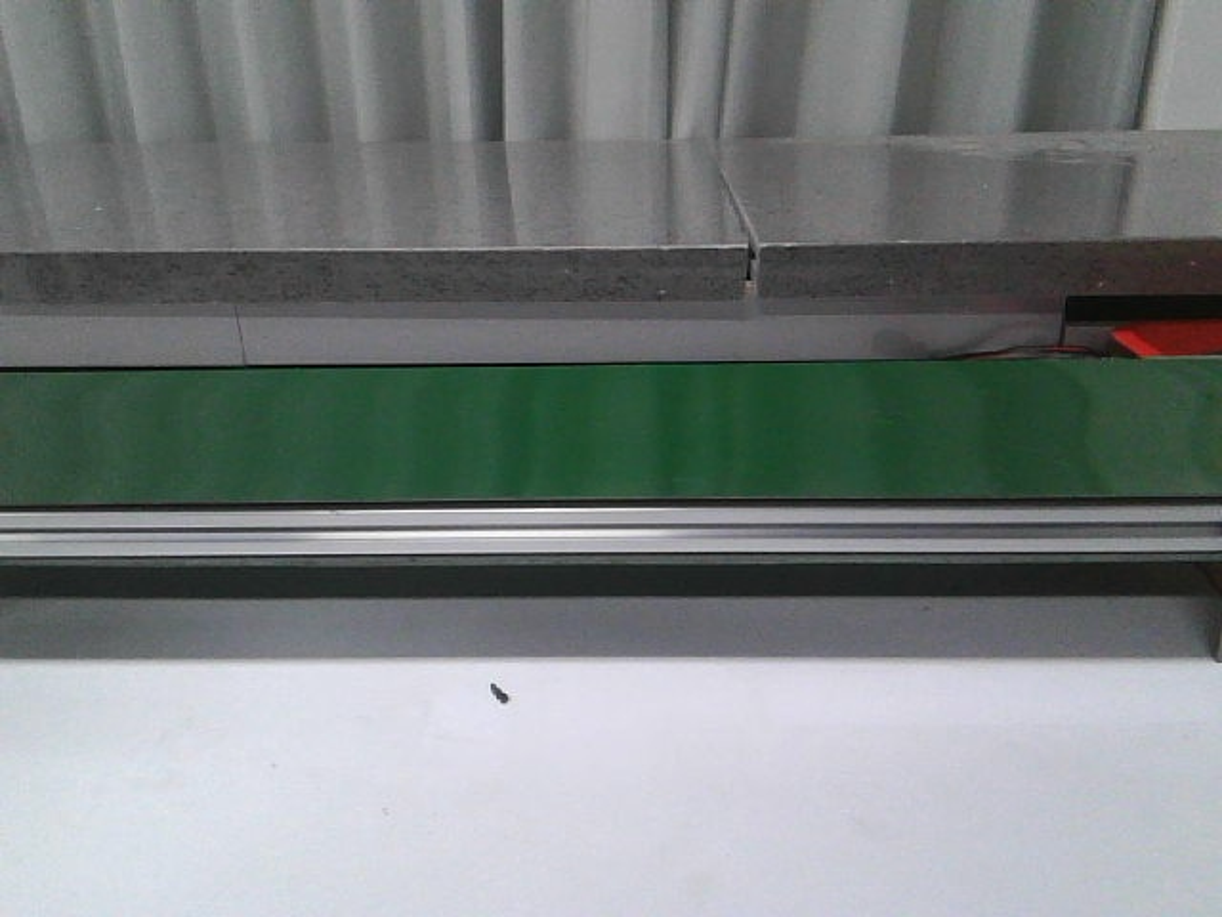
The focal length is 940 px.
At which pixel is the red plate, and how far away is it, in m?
(1167, 337), 0.657 m
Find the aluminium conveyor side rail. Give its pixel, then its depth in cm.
(1075, 526), 36.2 cm
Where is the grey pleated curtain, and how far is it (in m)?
(73, 71), 1.273 m
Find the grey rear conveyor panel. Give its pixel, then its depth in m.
(379, 333), 0.689 m
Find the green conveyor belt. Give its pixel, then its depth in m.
(1056, 428), 0.406 m
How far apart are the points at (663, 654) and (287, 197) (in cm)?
111.6
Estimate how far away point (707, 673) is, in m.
0.372
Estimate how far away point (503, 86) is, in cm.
120.1
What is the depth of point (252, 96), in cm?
124.7
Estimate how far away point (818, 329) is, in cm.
67.4
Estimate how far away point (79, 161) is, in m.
1.290
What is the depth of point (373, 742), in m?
0.341
